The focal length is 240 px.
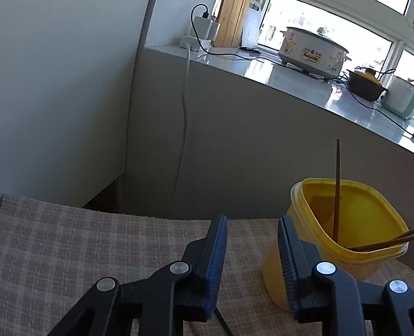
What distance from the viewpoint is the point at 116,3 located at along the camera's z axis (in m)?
0.311

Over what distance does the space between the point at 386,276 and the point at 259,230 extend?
0.775 feet

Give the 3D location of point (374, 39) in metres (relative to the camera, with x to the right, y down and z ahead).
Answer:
(0.717, -0.581, 0.784)

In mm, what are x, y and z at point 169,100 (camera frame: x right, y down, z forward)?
(-75, -128, 453)

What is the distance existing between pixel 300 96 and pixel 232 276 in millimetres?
300

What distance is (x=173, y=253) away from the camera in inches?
11.34

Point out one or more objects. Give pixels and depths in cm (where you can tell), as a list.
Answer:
- yellow plastic tub (278, 279)
- checked cloth (72, 247): 25.1 cm

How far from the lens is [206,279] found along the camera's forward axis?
0.074 meters

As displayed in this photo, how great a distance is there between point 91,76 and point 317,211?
1.294 ft

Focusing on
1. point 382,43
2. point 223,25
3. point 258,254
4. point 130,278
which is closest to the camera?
point 130,278

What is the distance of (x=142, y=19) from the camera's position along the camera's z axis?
1.278 ft

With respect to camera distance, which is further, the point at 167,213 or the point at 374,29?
the point at 374,29

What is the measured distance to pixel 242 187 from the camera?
0.473 meters

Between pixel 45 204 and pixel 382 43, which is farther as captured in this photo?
pixel 382 43

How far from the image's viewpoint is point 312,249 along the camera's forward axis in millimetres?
83

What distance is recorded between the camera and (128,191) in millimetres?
611

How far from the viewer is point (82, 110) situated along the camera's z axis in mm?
372

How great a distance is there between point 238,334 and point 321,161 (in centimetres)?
30.9
